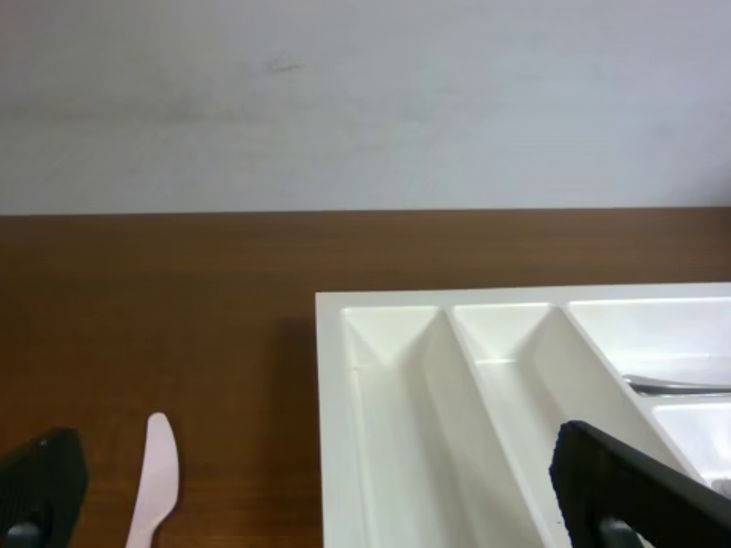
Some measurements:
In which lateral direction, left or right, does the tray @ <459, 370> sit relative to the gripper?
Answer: Right, that's it.
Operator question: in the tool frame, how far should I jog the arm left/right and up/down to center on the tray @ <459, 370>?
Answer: Go 8.6 centimetres to the right and 12.1 centimetres down.
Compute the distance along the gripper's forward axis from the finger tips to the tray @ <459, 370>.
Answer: About 18.5 centimetres.
